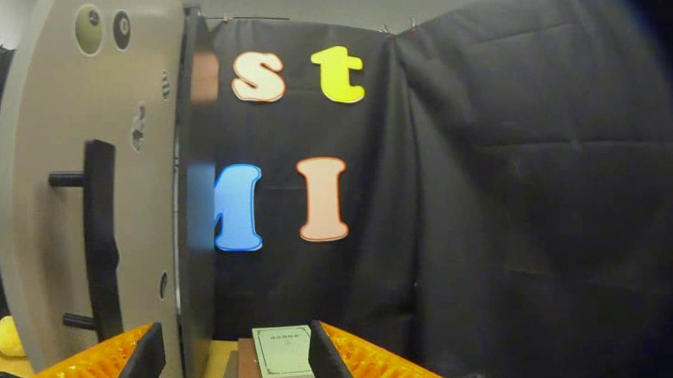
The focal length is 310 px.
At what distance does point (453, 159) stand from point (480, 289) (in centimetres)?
41.5

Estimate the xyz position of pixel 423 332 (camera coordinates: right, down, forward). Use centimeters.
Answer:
(30.5, 47.7, 80.3)

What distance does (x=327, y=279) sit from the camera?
3.109 feet

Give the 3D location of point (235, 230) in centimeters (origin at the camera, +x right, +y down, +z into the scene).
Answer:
(-29.8, 14.1, 84.2)

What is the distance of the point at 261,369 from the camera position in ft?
1.74

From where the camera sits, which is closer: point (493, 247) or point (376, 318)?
point (493, 247)

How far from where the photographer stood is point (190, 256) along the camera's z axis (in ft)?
1.39

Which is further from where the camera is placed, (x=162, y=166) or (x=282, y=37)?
(x=282, y=37)

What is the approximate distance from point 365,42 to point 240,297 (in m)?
1.17

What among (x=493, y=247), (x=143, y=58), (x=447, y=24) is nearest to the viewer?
(x=143, y=58)

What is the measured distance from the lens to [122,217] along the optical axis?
0.22 m

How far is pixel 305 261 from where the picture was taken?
3.040 ft

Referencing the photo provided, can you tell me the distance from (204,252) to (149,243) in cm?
28.4

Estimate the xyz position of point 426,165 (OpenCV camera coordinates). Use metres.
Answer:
(0.295, -0.085, 0.934)

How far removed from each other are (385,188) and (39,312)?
97.4cm

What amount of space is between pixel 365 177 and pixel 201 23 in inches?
28.82

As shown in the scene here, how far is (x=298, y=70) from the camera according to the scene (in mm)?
992

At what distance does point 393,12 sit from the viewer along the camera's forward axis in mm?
1210

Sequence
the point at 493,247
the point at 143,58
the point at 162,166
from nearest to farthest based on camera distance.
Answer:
the point at 143,58 → the point at 162,166 → the point at 493,247

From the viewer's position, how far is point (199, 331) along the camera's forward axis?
1.569 ft

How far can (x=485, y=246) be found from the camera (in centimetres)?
72.9

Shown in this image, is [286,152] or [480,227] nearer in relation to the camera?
[480,227]

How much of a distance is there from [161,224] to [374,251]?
0.76 m
